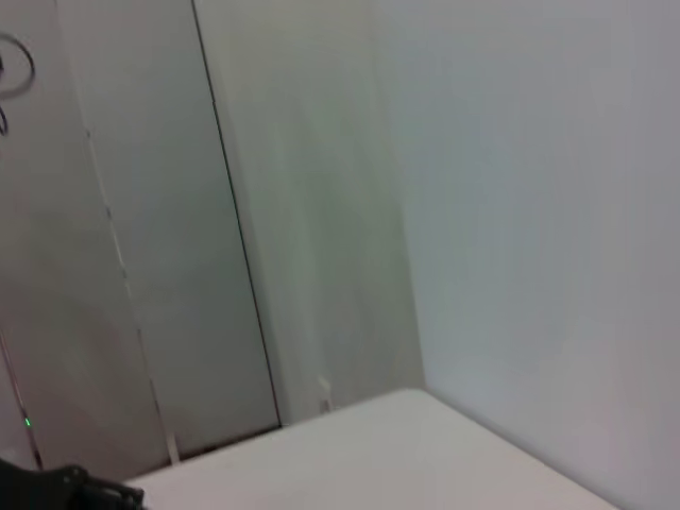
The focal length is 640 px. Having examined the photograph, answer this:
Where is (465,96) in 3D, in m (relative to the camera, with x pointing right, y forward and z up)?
(0.106, 0.578, 0.144)

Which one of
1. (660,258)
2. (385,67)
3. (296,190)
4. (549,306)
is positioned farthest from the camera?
(296,190)

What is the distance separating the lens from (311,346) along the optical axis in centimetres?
136.5

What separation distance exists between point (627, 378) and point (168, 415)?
1.547 meters

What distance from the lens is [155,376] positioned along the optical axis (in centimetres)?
178.5

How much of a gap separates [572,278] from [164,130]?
1.316 metres

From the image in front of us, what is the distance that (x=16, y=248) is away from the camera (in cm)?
162.0

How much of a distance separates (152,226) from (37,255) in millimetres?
288

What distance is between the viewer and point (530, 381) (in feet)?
2.040

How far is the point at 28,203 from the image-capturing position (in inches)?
62.97

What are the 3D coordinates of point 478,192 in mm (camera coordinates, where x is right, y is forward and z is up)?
(123, 603, 60)

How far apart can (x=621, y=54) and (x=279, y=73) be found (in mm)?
776

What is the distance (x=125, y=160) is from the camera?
63.84 inches

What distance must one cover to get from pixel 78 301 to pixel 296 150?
0.879 m

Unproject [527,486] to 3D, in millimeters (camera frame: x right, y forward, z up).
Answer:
(167, 600, -212)

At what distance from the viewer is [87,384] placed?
174.9 centimetres

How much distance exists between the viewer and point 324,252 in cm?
115.4

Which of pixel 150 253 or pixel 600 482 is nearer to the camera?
pixel 600 482

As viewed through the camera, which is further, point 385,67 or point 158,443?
point 158,443

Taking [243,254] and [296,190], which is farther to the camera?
[243,254]

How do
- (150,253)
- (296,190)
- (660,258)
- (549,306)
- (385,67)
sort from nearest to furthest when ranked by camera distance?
(660,258) < (549,306) < (385,67) < (296,190) < (150,253)

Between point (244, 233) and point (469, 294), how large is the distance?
1.063m

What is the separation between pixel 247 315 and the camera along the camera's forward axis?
1.784 meters
